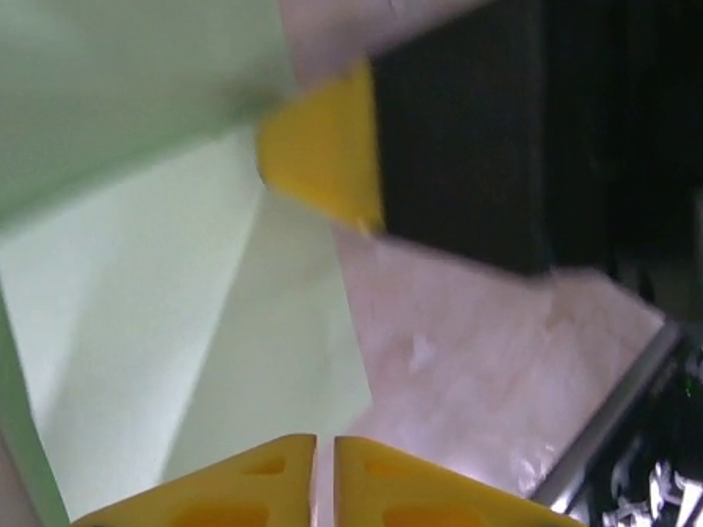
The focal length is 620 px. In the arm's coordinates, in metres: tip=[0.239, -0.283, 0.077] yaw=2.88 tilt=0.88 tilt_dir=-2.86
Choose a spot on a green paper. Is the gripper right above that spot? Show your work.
Green paper: at (46, 21)
Going straight down, the gripper lands at: (121, 382)
Error right in the picture ≈ -0.017 m
Error up in the picture ≈ 0.077 m
Picture right, in the arm's axes = (cos(yaw), sin(yaw)) = (cos(2.88), sin(2.88)) = (-0.966, 0.259)
Picture up, in the arm's axes = (-sin(yaw), cos(yaw)) = (-0.259, -0.966)
Move = error right · picture right + error up · picture up = -0.017 · (-0.966, 0.259) + 0.077 · (-0.259, -0.966) = (-0.004, -0.079) m
New position = tip + move = (0.239, -0.283) + (-0.004, -0.079) = (0.235, -0.362) m
Distance to move = √((-0.004)² + (-0.079)²) = 0.079 m
Lined up (within 0.02 m)? 0.079 ≥ 0.02, so no
